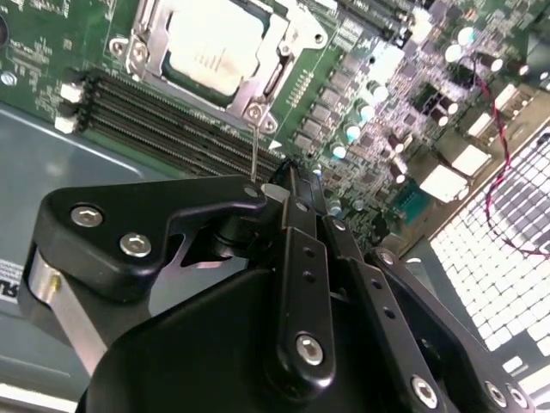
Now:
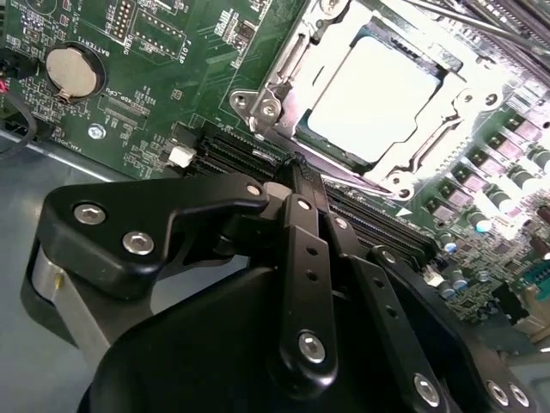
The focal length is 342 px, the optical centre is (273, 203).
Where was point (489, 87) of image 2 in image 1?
[313, 27]
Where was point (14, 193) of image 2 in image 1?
out of view
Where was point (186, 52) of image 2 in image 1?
[67, 8]
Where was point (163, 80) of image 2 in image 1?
[54, 32]
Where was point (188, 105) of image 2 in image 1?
[78, 53]
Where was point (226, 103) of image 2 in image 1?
[108, 50]
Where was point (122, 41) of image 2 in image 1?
[16, 1]
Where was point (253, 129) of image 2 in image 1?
[129, 71]
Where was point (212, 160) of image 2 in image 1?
[106, 101]
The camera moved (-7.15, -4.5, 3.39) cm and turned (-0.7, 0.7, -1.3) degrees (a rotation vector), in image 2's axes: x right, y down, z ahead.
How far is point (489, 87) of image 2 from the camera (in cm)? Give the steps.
In image 1: (313, 27)
Lens distortion: small
With the camera's turn undone = (313, 27) rotated by (0.7, -0.7, 1.3) degrees = (313, 23)
Parallax in x = 313 − 489 = -176 px
Pixels from centre = 313 − 273 = 40 px
Depth = (focal length × move right − pixels from centre × move ahead) ÷ parallax = (342 × (-7.15) − 40 × 3.39) ÷ (-176) = (-2445.3 − 135.6) ÷ (-176) = -2580.9 ÷ (-176) = 14.7 cm
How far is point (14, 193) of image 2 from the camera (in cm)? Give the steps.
In image 1: out of view, so can't triangulate
Depth by eye ≈ 15.3 cm
